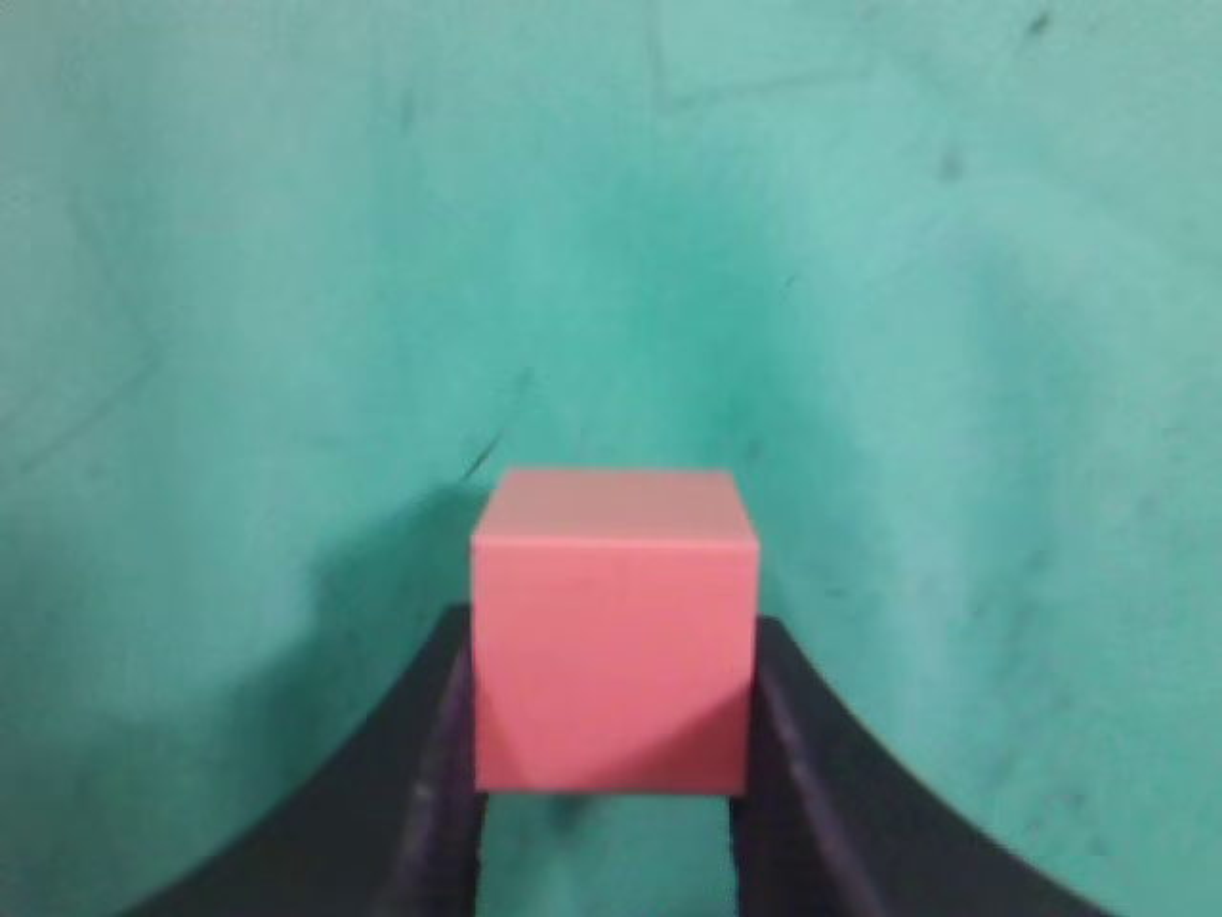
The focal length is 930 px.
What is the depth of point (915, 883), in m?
0.066
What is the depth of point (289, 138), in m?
0.156
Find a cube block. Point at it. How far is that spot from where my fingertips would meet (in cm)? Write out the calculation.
Where the fingertips would meet: pixel (606, 620), depth ≈ 12.1 cm
Cube block: pixel (617, 577), depth ≈ 10.6 cm
Forward = object depth - fingertip depth = 10.6 - 12.1 = -1.5 cm
Right of the fingertips ≈ 0.1 cm
Down from the fingertips ≈ -0.8 cm
Straight-line distance = sqrt(forward^2 + right^2 + down^2) = sqrt((-1.5)^2 + 0.1^2 + (-0.8)^2) = 1.7 cm
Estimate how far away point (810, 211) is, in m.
0.155
